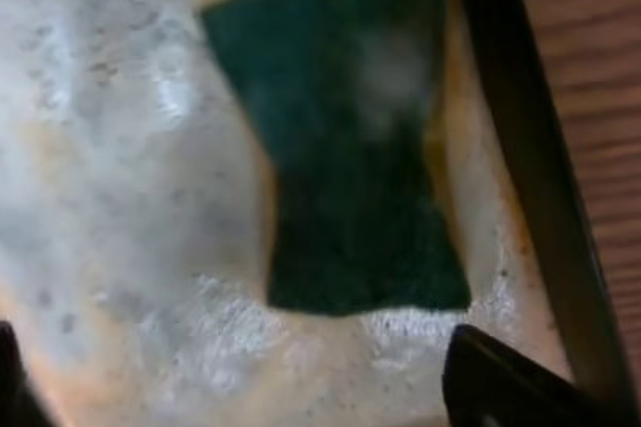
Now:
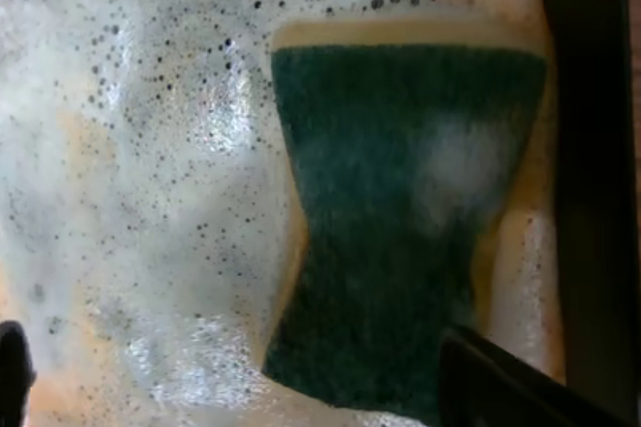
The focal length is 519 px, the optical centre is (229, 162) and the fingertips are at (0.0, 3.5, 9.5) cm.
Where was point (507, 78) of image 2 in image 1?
out of view
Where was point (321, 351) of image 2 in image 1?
[312, 271]
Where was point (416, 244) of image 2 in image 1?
[370, 152]
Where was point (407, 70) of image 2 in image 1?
out of view
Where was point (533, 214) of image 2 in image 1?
[467, 100]
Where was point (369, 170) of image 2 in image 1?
[311, 98]
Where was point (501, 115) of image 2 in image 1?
[412, 15]
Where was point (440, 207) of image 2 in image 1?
[383, 113]
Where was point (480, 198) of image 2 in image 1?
[416, 95]
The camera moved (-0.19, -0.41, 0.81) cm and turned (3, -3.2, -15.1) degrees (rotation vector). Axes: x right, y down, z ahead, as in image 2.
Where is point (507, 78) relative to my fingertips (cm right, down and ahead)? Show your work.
Match in image 1: out of view, so can't triangulate
Depth by eye ≈ 10.0 cm
Right of the camera = (x - centre x) * depth / focal length = (507 - 229) * 10.0 / 519 = 5.4 cm
Down from the camera = (y - centre y) * depth / focal length = (78 - 162) * 10.0 / 519 = -1.6 cm
Offset = (right, down, depth) - fingertips = (5.4, -1.6, 10.0) - (0.0, 3.5, 9.5) = (5.4, -5.1, 0.5) cm
Between the fingers? no
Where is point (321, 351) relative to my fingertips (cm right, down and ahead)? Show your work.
Match in image 1: (312, 271)
Lens distortion: small
Corrected for the turn = (312, 271) rotated by (-3, 3.2, 15.1) degrees = (307, 323)
Shift in y = 323 - 351 = -28 px
Pixels from centre = 323 - 162 = 161 px
Depth = (focal length * move down - pixels from centre * move ahead) / shift = (519 * (-0.41) - 161 * 0.81) / (-28) = (-212.79 - 130.41) / (-28) = -343.2 / (-28) = 12.3 cm
Right of the camera = (x - centre x) * depth / focal length = (321 - 229) * 12.3 / 519 = 2.2 cm
Down from the camera = (y - centre y) * depth / focal length = (351 - 162) * 12.3 / 519 = 4.5 cm
Offset = (right, down, depth) - fingertips = (2.2, 4.5, 12.3) - (0.0, 3.5, 9.5) = (2.2, 1.0, 2.8) cm
Between the fingers? no
